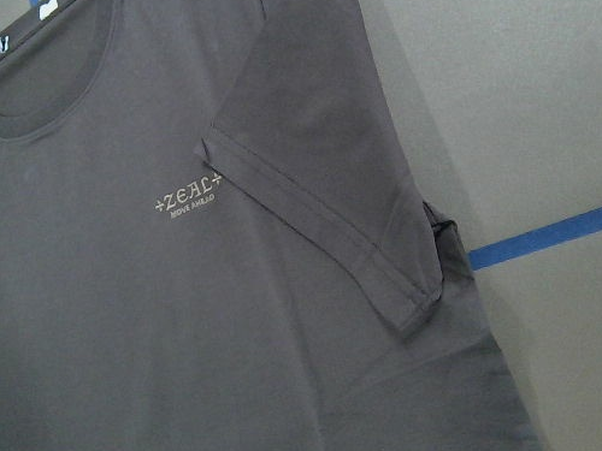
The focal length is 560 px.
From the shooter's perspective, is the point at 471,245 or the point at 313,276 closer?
the point at 471,245

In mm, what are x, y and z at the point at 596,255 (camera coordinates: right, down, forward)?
(136, 14, 260)

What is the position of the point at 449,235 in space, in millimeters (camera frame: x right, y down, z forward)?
(75, 5, 284)

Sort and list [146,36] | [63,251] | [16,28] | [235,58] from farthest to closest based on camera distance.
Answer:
[16,28], [63,251], [146,36], [235,58]

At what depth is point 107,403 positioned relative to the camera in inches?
14.82

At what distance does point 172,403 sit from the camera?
1.160 ft

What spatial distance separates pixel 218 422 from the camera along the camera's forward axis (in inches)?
13.33

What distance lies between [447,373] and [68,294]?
10.46 inches

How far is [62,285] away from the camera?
0.400m

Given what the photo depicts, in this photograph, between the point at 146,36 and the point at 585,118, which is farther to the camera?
the point at 146,36

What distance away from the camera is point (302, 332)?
0.318 meters

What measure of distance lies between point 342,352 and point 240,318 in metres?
0.067

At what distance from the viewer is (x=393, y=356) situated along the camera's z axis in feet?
0.972

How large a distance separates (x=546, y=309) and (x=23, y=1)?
432mm

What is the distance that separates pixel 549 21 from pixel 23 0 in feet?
1.265

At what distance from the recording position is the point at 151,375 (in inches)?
14.23

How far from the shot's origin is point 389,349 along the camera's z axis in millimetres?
297

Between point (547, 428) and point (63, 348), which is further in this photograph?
point (63, 348)

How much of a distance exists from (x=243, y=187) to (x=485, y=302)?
15.1 centimetres

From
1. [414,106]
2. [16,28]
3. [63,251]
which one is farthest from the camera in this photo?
[16,28]

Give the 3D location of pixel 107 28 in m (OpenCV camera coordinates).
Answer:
(-0.138, -0.142, 0.391)

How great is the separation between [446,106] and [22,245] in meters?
0.324

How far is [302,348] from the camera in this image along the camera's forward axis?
1.041ft
